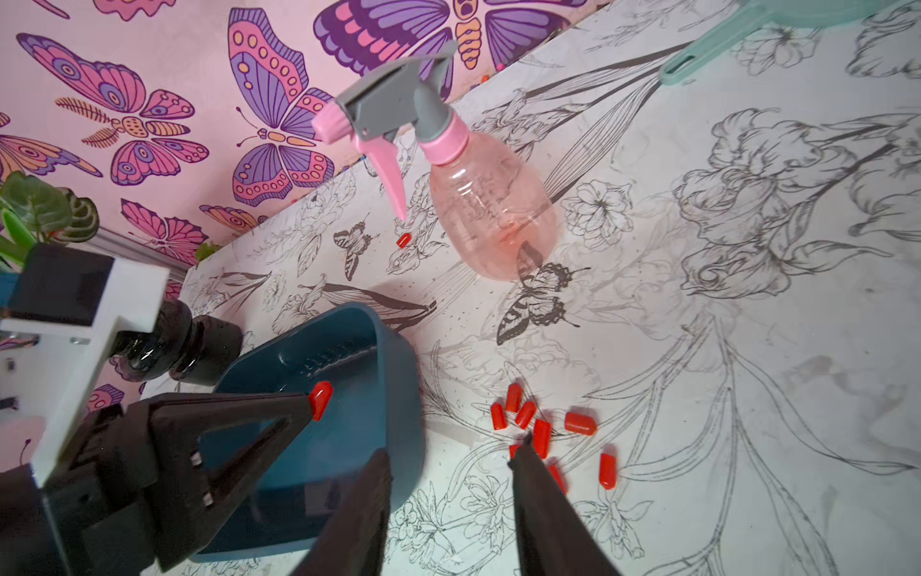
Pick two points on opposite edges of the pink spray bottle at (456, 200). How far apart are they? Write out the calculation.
True span ~ 17.2 cm
Edge pixels: (373, 70), (507, 280)
Apparent span = sqrt((507 - 373)**2 + (280 - 70)**2) = 249 px
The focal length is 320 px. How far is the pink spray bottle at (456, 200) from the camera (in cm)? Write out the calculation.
Depth = focal length * true span / apparent span = 320 * 17.2 / 249 = 22.1 cm
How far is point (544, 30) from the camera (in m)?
0.41
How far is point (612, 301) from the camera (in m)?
0.24
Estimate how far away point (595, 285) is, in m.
0.25
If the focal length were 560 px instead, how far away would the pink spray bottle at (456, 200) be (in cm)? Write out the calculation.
Depth = focal length * true span / apparent span = 560 * 17.2 / 249 = 38.7 cm
